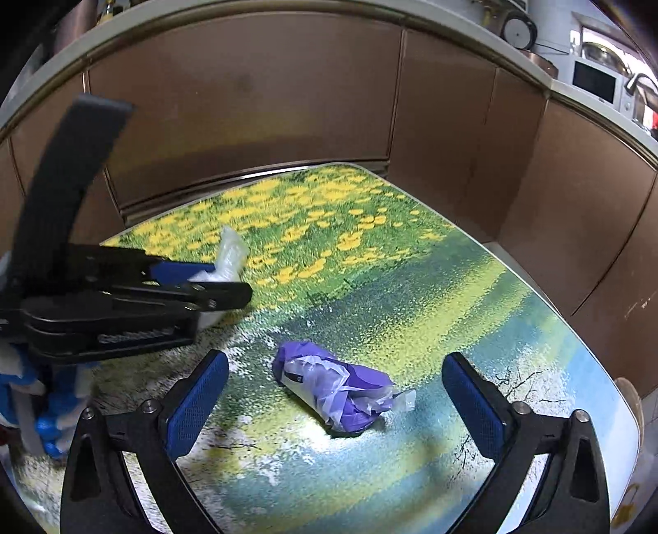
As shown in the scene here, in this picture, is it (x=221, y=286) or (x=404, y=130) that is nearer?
(x=221, y=286)

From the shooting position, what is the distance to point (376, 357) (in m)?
0.156

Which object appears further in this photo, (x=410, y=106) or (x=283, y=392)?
(x=410, y=106)

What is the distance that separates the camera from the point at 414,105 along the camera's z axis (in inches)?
16.46

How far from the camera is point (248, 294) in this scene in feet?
0.537

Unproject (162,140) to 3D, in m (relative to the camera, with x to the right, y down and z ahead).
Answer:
(-0.296, -0.238, 0.309)

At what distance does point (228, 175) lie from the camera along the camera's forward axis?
409mm

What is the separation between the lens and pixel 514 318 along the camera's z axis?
0.177 metres

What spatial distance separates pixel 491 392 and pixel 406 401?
1.69 inches

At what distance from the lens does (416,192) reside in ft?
1.956

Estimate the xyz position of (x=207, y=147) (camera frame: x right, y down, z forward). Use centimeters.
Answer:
(-22.3, -23.1, 35.7)

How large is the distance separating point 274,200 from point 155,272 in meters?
0.180

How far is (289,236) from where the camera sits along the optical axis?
0.241m

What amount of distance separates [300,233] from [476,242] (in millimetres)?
190

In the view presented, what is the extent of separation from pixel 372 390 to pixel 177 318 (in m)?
0.093

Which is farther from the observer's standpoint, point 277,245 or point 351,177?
point 351,177

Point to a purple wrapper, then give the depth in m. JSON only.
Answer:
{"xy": [337, 386], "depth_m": 0.111}

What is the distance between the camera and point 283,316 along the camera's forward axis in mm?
176
